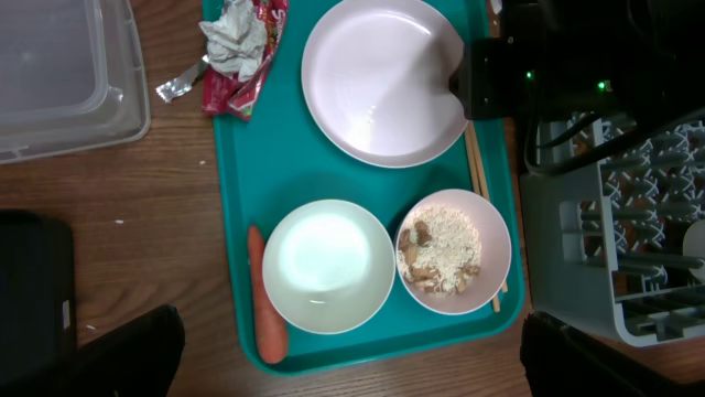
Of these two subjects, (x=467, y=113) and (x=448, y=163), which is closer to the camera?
(x=467, y=113)

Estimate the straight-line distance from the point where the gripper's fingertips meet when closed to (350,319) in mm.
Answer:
244

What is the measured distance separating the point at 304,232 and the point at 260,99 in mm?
142

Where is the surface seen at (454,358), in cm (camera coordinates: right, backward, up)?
(11.0, -38.8, -17.3)

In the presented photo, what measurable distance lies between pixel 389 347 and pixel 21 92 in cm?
42.2

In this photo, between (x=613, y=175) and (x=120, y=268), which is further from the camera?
(x=613, y=175)

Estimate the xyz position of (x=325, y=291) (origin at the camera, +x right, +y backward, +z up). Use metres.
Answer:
(-0.028, -0.359, -0.092)

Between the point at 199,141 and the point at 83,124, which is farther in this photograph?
the point at 199,141

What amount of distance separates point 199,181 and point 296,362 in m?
0.20

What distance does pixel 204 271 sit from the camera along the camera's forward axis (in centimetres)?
34.7

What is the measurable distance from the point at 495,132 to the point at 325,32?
8.39 inches

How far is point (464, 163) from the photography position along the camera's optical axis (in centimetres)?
39.9

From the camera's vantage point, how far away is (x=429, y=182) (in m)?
0.39

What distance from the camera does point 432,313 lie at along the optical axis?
38.2 centimetres

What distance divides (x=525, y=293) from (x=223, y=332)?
1.090ft

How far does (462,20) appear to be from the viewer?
16.12 inches

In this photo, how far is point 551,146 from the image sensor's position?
34.3 centimetres

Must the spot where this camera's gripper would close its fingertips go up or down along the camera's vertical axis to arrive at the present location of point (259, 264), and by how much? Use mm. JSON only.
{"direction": "down", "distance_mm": 27}

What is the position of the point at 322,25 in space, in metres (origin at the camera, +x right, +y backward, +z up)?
(-0.032, -0.360, 0.176)

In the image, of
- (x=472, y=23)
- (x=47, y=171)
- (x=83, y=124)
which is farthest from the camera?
(x=472, y=23)

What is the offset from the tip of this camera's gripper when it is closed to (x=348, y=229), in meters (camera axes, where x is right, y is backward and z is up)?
(-0.004, -0.260, 0.004)

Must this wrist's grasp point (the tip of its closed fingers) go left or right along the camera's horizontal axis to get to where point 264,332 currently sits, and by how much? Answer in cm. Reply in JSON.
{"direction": "left", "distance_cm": 8.1}

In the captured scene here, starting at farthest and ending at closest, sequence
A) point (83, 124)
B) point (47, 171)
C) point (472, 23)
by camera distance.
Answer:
point (472, 23) > point (47, 171) > point (83, 124)

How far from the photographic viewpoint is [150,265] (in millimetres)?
339

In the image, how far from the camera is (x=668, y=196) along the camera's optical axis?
17.00 inches

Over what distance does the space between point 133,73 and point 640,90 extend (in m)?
0.40

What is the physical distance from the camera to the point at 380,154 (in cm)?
38.0
